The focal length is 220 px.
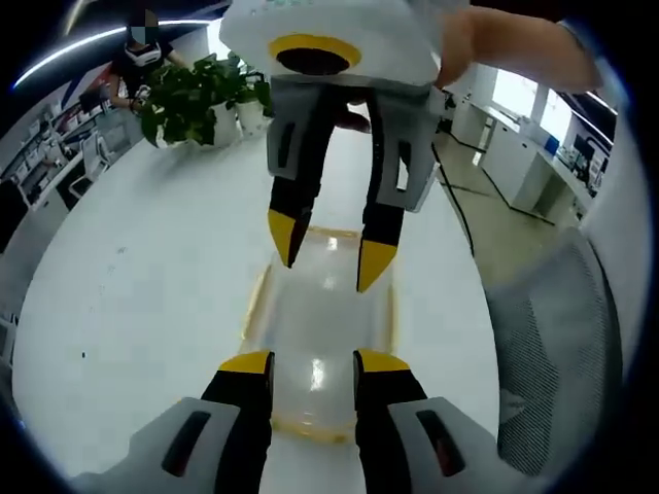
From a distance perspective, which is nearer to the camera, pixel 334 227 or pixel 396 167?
pixel 396 167

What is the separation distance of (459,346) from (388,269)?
0.138m

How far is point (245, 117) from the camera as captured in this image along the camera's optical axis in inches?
18.71

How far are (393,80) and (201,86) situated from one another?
505mm

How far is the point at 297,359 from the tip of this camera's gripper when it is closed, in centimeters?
10.3

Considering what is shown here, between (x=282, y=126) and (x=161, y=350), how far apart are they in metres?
0.274

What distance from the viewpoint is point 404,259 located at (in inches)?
11.22

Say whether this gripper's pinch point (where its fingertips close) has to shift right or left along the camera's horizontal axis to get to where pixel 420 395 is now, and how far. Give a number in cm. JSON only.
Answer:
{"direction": "right", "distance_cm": 3.7}

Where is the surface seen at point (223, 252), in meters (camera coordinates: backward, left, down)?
(-0.286, 0.142, 0.004)

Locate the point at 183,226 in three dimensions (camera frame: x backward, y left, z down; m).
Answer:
(-0.320, 0.243, -0.039)

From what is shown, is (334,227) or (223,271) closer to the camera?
(223,271)

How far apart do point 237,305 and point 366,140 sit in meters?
0.511

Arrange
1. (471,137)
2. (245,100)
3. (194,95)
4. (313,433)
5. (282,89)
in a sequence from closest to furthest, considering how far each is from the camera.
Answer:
(282,89) < (313,433) < (194,95) < (245,100) < (471,137)

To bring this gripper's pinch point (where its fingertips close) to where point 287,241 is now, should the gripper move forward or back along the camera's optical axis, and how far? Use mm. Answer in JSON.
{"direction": "forward", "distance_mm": 24}

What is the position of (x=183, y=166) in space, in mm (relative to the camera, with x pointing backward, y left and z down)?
(-464, 376, -223)

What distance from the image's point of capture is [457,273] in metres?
0.271

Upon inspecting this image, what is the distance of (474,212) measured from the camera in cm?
160.0

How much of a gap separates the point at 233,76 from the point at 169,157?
1.095 feet

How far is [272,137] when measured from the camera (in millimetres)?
118

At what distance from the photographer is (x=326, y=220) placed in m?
0.330

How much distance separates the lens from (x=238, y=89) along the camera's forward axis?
40.3 cm

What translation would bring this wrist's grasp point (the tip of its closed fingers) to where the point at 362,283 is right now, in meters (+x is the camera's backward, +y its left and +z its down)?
(-0.018, -0.028, -0.028)

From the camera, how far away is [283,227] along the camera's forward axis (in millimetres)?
144

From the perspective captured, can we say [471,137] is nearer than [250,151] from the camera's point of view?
No

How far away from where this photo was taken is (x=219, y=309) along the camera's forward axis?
233mm

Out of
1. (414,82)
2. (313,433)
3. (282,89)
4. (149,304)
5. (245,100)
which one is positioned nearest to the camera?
(414,82)

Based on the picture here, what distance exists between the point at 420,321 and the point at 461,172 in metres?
2.522
